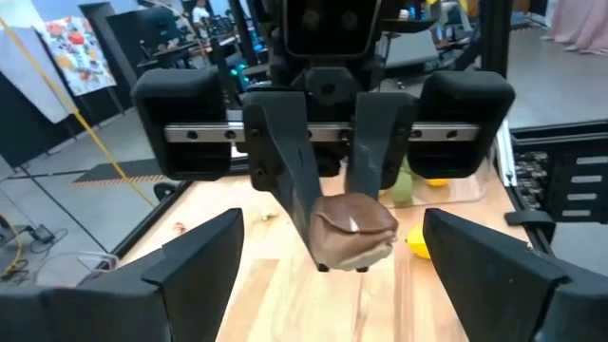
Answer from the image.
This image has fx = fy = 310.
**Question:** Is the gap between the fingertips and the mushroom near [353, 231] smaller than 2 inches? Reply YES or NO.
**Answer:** YES

